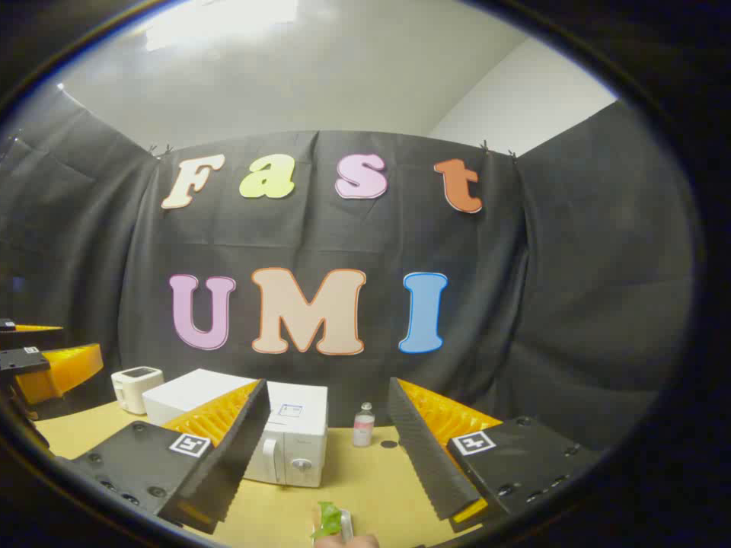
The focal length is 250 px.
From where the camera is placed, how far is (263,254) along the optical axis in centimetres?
78.2

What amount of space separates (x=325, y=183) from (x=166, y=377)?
3.541 feet

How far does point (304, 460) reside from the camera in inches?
13.31

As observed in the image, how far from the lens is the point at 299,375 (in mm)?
726

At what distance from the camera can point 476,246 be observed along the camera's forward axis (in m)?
0.867

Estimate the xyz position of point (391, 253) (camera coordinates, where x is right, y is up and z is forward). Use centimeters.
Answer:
(9.1, 7.8, 83.4)

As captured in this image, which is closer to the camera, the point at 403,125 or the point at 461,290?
the point at 461,290

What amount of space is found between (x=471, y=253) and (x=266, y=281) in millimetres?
748

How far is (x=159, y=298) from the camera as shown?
2.256ft

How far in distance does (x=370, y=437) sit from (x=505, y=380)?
0.600m

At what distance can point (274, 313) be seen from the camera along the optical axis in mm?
749

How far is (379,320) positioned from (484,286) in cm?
42.0

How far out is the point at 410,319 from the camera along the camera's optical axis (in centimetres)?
80.9

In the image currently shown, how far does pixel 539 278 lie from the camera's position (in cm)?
76.5

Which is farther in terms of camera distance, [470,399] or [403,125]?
[403,125]

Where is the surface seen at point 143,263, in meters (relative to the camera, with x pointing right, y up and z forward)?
(-0.904, 0.057, 0.697)

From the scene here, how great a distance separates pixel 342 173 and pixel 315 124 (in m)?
1.548

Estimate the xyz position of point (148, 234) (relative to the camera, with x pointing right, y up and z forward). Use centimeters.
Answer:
(-90.8, 20.6, 71.8)

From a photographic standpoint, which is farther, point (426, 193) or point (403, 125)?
point (403, 125)

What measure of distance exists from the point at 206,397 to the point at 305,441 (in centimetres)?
27.9

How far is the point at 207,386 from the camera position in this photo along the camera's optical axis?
501 millimetres
